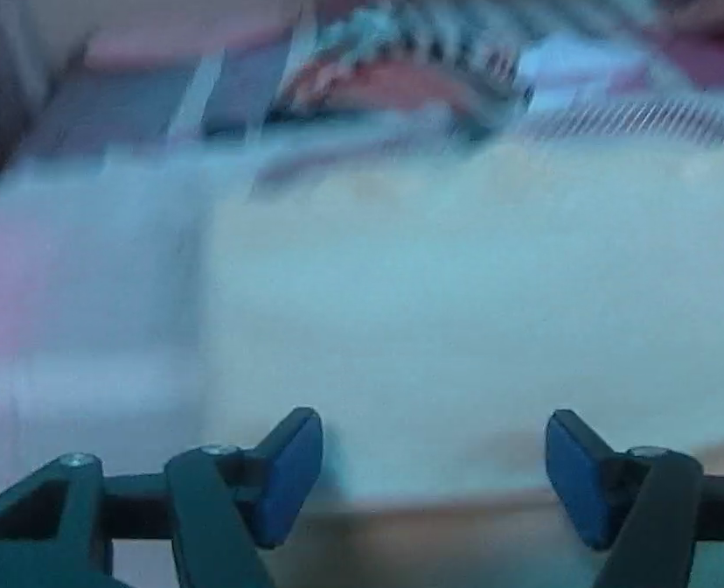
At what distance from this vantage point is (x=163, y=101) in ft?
3.88

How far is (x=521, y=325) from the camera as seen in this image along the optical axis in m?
0.20

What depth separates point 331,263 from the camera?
238 millimetres

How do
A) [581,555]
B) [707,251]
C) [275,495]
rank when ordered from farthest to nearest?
[707,251] → [581,555] → [275,495]

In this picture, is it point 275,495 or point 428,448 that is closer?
point 275,495

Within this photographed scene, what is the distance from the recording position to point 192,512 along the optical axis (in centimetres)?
8.6

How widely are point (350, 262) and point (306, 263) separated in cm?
1.6

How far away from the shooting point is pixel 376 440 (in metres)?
0.18

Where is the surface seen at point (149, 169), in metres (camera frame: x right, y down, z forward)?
(-0.117, -0.067, 0.340)

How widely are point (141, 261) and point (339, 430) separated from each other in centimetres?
13.4

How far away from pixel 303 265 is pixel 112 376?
8.1cm

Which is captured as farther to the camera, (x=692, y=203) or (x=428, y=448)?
(x=692, y=203)

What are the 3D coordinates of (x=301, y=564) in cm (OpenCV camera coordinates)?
(-1.6, 6.6, 15.0)

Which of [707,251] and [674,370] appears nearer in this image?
[674,370]

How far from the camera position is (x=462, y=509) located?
155mm

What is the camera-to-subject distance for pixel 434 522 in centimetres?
15.4

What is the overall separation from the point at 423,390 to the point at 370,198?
0.354ft

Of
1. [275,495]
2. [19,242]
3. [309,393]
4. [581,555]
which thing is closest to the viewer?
[275,495]

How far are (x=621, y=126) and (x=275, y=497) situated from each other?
0.903ft

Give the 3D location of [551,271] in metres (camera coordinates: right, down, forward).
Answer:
(0.066, -0.008, 0.221)

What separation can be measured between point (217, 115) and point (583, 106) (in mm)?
868

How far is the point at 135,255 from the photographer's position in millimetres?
273

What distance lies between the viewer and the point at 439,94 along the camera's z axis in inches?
28.17
